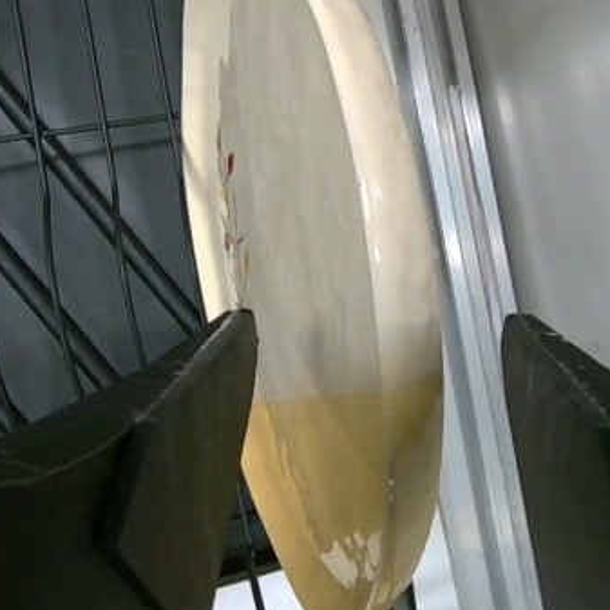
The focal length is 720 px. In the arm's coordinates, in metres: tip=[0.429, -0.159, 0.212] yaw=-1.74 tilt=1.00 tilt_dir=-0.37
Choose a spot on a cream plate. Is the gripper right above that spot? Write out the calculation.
Cream plate: at (259, 26)
Where the gripper would land: (375, 326)
Gap right in the image ≈ -0.020 m
Gap up in the image ≈ 0.082 m
Image right, in the arm's axes = (cos(yaw), sin(yaw)) = (cos(-1.74), sin(-1.74)) = (-0.168, -0.986)
Image up, in the arm's axes = (-sin(yaw), cos(yaw)) = (0.986, -0.168)
Move = gap right * image right + gap up * image up = -0.020 * (-0.168, -0.986) + 0.082 * (0.986, -0.168) = (0.084, 0.006) m
Goal = tip + move = (0.429, -0.159) + (0.084, 0.006) = (0.513, -0.153) m
Length of the move = sqrt(0.084^2 + 0.006^2) = 0.084 m
Lined up (within 0.02 m)? 0.084 >= 0.02, so no
